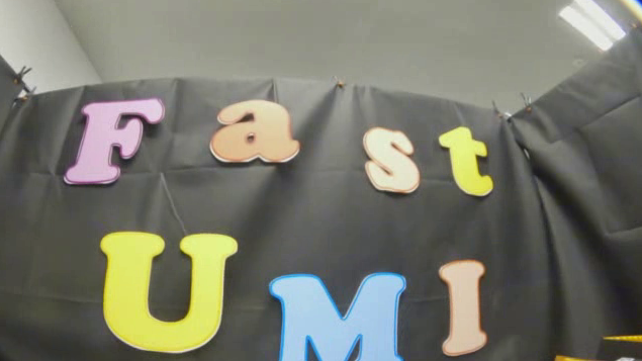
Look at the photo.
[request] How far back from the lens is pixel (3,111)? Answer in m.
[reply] Looks like 0.705 meters.
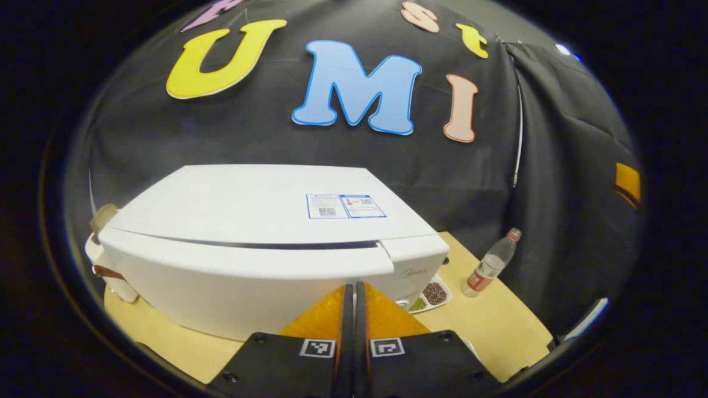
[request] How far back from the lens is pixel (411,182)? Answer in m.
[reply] Looks like 0.608 meters.
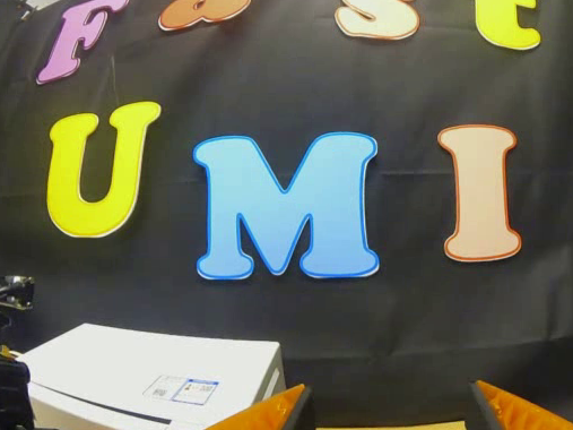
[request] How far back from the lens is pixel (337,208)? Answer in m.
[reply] Looks like 0.606 meters.
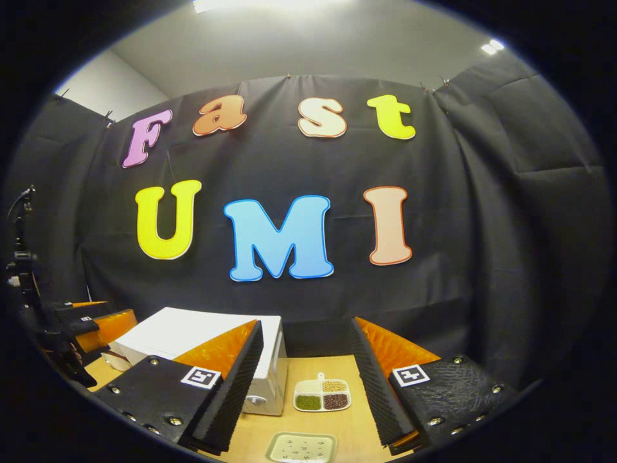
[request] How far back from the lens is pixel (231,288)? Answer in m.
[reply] Looks like 0.596 meters.
